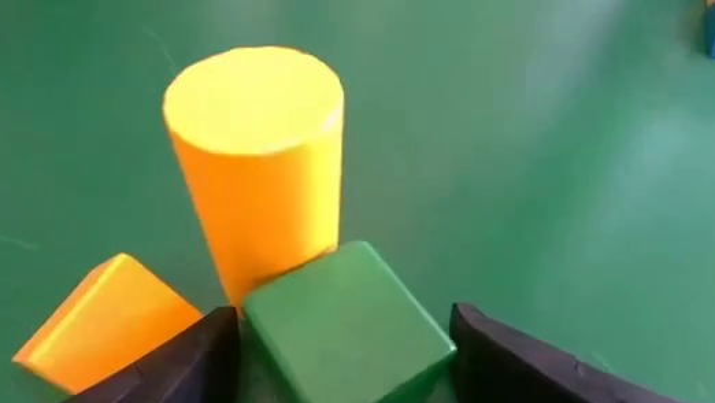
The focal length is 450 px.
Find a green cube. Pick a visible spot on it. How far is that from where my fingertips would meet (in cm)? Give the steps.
Where the fingertips would meet: at (348, 322), depth ≈ 10.9 cm
Green cube: at (344, 348), depth ≈ 7.7 cm
Ahead = object depth - fingertip depth = 7.7 - 10.9 = -3.2 cm
Right of the fingertips ≈ -0.4 cm
Down from the fingertips ≈ -0.1 cm
Straight-line distance = sqrt(ahead^2 + right^2 + down^2) = sqrt((-3.2)^2 + (-0.4)^2 + (-0.1)^2) = 3.2 cm
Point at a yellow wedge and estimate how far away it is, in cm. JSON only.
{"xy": [103, 322], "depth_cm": 9.2}
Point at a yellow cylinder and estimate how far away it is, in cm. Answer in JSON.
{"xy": [258, 166], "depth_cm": 6.2}
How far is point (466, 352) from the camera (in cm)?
9.1
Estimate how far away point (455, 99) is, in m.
0.165
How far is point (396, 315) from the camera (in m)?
0.081
